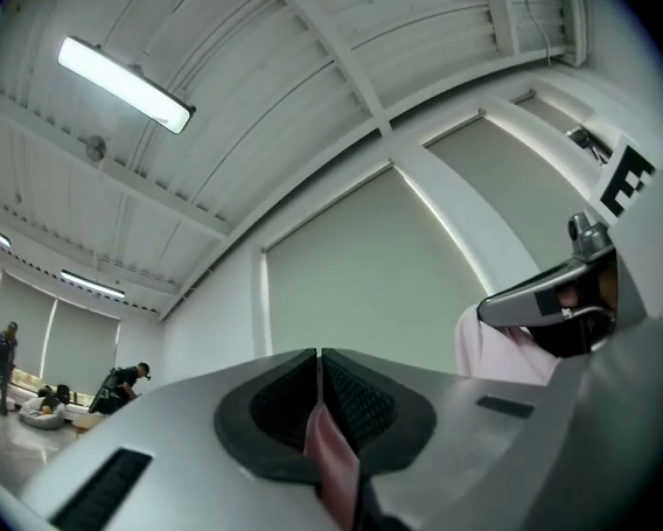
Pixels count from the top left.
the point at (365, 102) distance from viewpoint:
100 centimetres.
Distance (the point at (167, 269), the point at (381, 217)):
305 centimetres.
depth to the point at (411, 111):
119 centimetres.
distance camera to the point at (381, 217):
125 centimetres.
